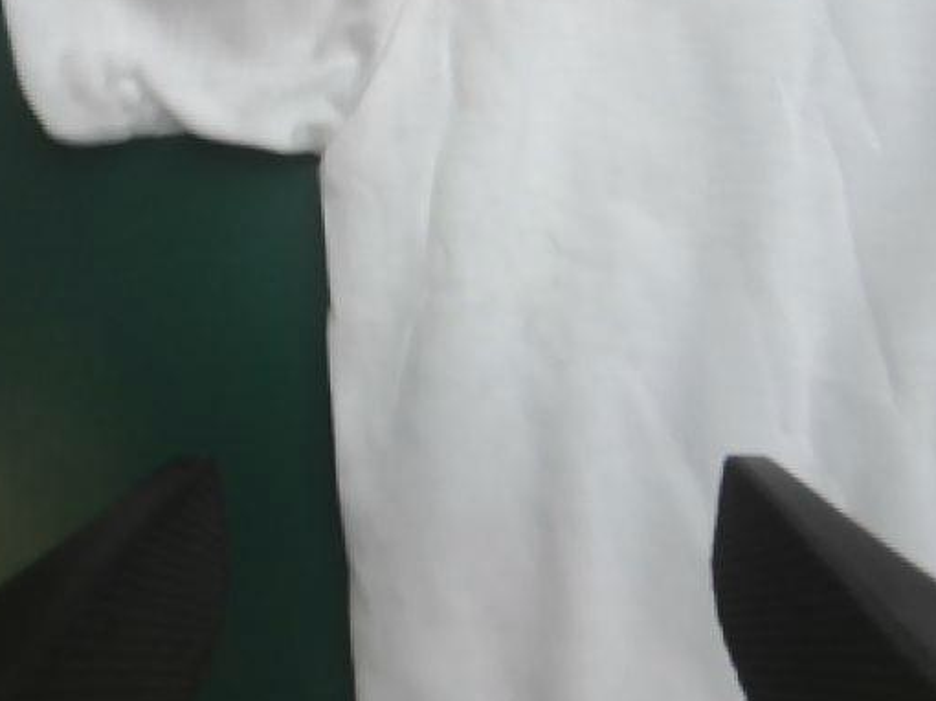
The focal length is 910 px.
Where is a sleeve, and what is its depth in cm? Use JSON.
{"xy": [224, 13], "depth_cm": 19.8}
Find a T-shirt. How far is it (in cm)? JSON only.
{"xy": [692, 162], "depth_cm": 20.8}
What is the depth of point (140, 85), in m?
0.193
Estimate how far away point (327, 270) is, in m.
0.196
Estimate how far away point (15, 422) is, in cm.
19.0
